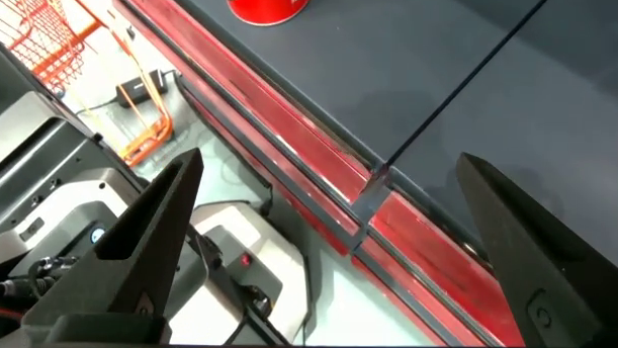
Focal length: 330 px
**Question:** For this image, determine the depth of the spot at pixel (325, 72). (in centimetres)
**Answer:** The spot at pixel (325, 72) lies at roughly 22.7 centimetres from the camera.

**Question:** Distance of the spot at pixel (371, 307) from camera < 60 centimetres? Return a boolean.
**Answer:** False

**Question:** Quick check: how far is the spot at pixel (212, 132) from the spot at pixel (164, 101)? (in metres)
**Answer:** The spot at pixel (164, 101) lies at a distance from the spot at pixel (212, 132) of about 0.292 metres.

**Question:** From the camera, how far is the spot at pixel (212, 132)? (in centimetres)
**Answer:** Seen from the camera, the spot at pixel (212, 132) lies at a depth of 143.5 centimetres.

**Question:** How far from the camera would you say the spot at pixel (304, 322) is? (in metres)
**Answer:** The spot at pixel (304, 322) lies at roughly 1.134 metres from the camera.

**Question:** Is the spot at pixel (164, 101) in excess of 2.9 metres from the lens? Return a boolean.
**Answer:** False

